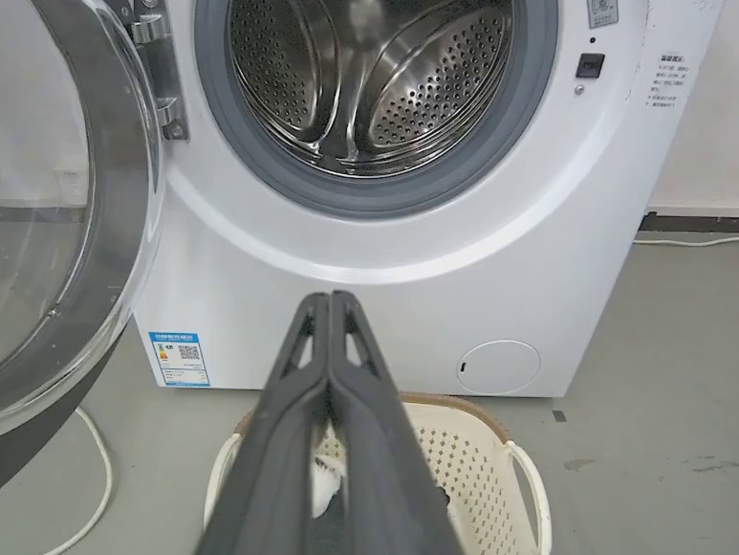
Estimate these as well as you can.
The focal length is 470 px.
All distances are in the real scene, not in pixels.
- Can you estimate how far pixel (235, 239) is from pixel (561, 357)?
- ~45.7cm
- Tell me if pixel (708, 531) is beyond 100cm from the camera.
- no
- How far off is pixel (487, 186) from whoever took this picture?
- It's 51.6cm away.
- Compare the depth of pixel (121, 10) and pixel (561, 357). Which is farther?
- My answer is pixel (561, 357).
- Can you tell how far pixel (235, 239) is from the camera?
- I'd estimate 53.4cm.
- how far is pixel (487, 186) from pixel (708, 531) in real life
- ~50.4cm
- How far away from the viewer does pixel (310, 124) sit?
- That's 83.0cm.
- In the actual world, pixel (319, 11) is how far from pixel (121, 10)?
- ~43.7cm
